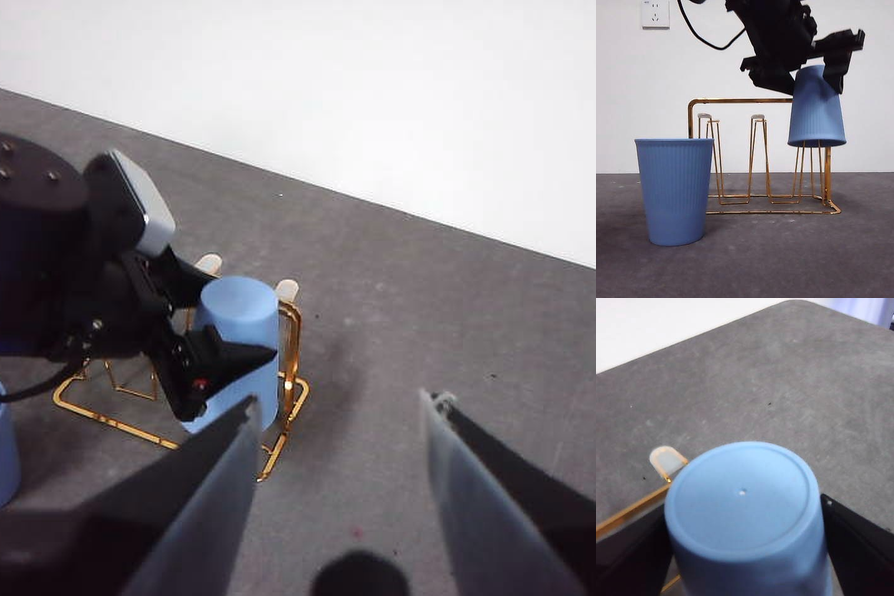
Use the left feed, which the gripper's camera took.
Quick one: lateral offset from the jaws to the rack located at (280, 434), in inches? Approximately 2.8 in to the left.
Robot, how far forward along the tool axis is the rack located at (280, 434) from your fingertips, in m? Around 0.358 m to go.
